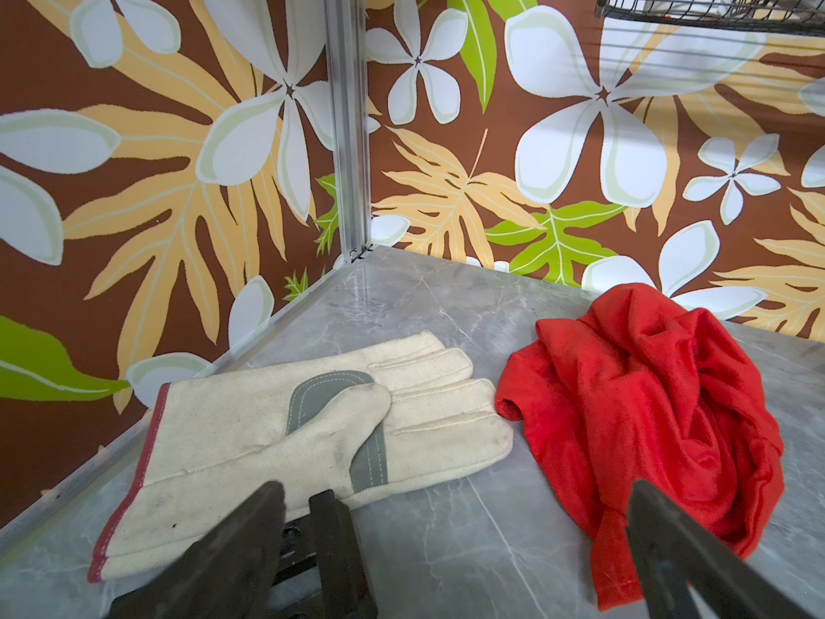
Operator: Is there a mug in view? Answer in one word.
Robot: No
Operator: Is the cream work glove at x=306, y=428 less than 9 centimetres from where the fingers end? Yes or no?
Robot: No
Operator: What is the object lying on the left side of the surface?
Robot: It is a cream work glove with grey patches.
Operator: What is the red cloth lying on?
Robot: The red cloth is lying on a grey marbled surface.
